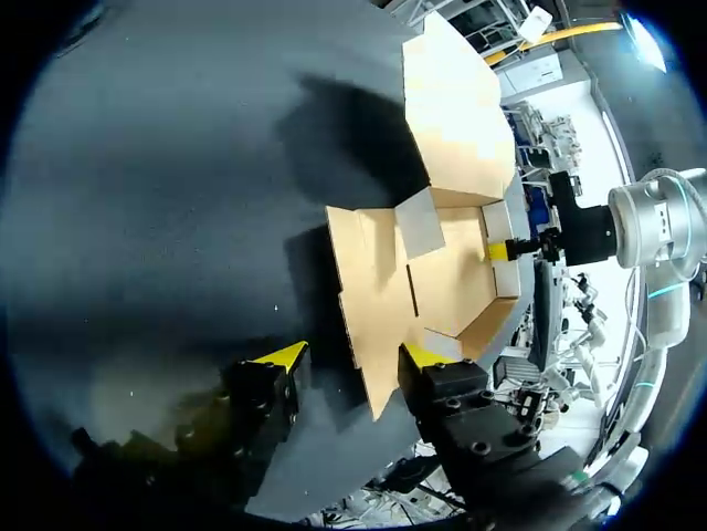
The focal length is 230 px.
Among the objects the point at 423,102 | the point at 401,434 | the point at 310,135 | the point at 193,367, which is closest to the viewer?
the point at 193,367

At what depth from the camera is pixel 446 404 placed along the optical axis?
0.201 feet

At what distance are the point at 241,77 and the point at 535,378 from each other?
221.7 cm

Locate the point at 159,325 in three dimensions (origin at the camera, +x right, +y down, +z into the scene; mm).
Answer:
(-94, 32, 80)

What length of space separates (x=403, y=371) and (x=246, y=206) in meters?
0.118

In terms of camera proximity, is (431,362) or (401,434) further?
(401,434)

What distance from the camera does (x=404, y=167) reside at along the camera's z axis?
0.653ft

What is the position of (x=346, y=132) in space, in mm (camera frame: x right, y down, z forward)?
(-7, -99, 162)

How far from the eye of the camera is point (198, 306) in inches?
3.70

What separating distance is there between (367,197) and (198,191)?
0.375 feet

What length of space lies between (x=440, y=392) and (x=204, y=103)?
0.624ft

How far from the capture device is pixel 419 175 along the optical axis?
0.694ft

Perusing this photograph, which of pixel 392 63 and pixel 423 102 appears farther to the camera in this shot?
pixel 392 63

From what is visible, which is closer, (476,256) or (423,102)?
(423,102)

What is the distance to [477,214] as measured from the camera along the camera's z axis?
0.281 meters

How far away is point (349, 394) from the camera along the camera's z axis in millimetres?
140

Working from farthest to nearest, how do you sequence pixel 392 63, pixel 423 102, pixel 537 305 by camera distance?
pixel 537 305 → pixel 392 63 → pixel 423 102

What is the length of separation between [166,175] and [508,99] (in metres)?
5.066

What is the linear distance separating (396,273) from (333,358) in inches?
3.00

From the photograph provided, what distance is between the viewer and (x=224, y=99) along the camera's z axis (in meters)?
0.106

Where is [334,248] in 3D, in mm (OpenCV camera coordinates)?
(-12, -6, 127)

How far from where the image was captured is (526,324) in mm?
2879

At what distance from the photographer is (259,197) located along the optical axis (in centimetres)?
11.9
